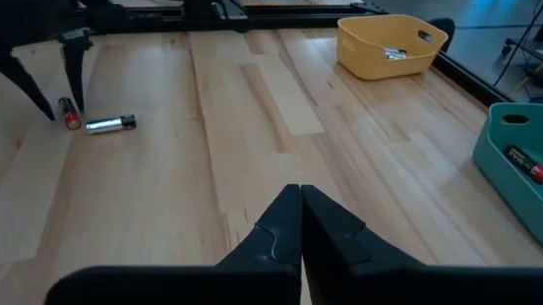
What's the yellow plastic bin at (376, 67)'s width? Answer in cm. 15.9 centimetres
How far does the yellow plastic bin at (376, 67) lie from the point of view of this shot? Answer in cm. 45.5 centimetres
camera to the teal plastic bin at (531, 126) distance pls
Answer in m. 0.346 metres
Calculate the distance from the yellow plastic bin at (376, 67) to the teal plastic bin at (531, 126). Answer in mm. 194 millimetres
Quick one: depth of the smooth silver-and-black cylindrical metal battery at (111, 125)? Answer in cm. 34.1 centimetres
